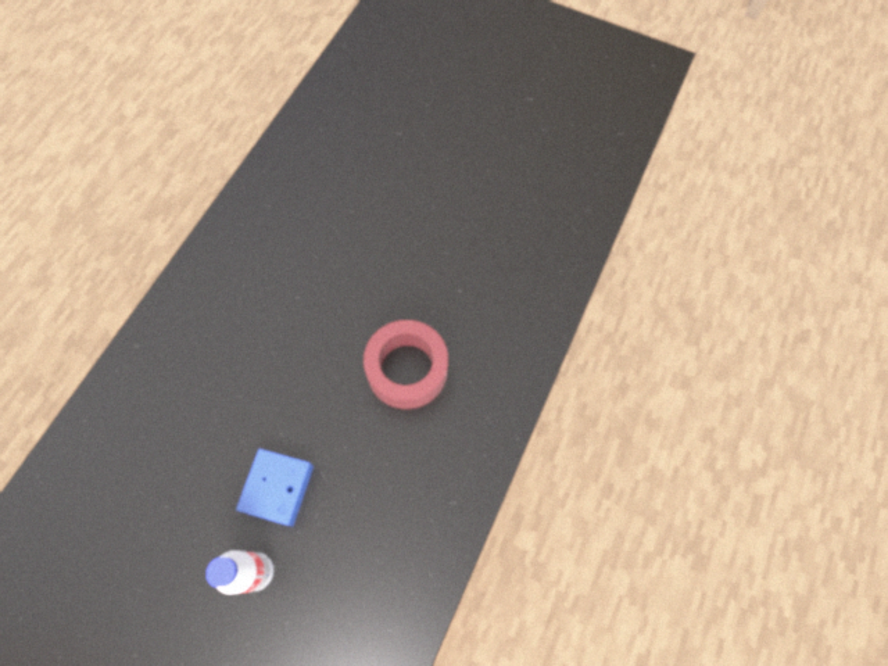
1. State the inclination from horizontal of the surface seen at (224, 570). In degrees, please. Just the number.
0
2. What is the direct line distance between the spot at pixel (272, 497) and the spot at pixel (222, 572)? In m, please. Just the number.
0.142
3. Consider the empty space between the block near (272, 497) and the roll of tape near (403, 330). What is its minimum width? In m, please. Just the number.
0.129
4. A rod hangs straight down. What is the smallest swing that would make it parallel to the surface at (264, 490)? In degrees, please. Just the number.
90
